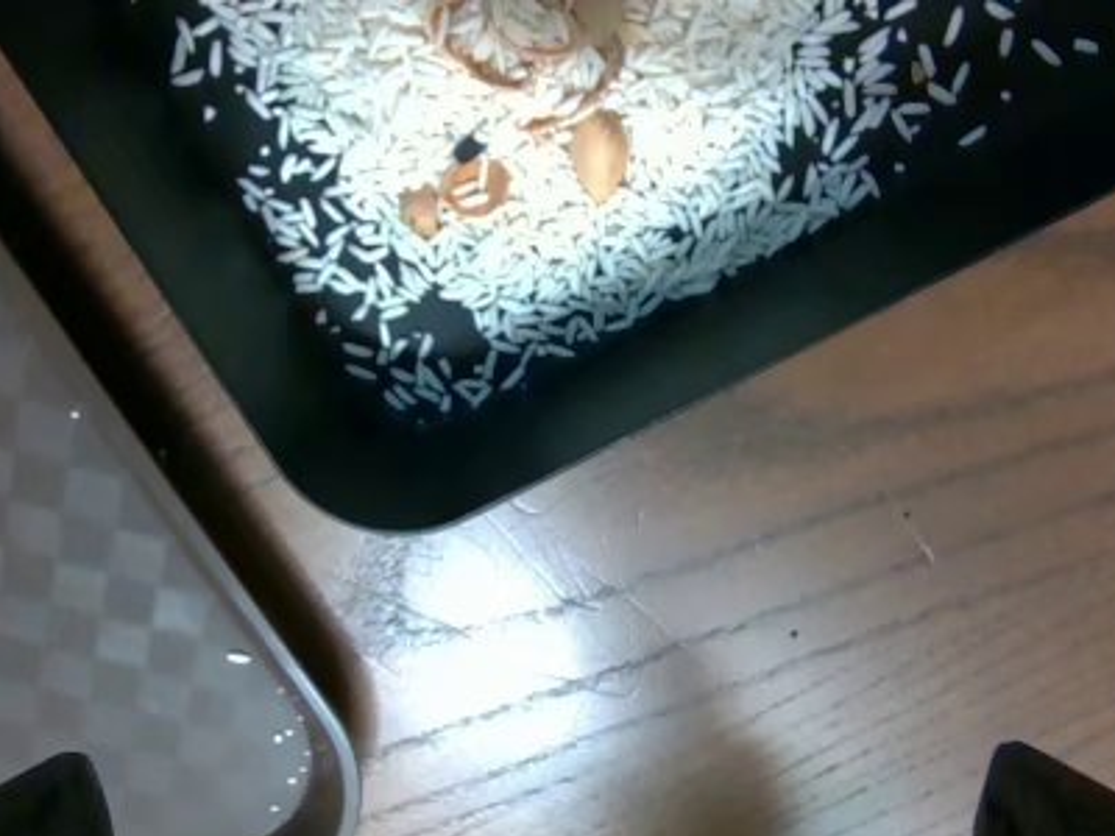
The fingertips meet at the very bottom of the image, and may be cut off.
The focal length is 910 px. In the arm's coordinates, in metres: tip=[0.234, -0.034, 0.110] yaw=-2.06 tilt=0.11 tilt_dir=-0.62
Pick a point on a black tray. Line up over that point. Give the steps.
Black tray: pixel (400, 475)
Where the gripper would land: (519, 480)
Error right in the image ≈ -0.025 m
Error up in the image ≈ 0.006 m
Image right, in the arm's axes = (cos(yaw), sin(yaw)) = (cos(-2.06), sin(-2.06)) = (-0.470, -0.883)
Image up, in the arm's axes = (-sin(yaw), cos(yaw)) = (0.883, -0.470)
Move = error right · image right + error up · image up = -0.025 · (-0.470, -0.883) + 0.006 · (0.883, -0.470) = (0.017, 0.019) m
New position = tip + move = (0.234, -0.034) + (0.017, 0.019) = (0.251, -0.015) m
Length of the move = √(0.017² + 0.019²) = 0.025 m
Lined up to begin with (within 0.02 m)? 0.025 ≥ 0.02, so no
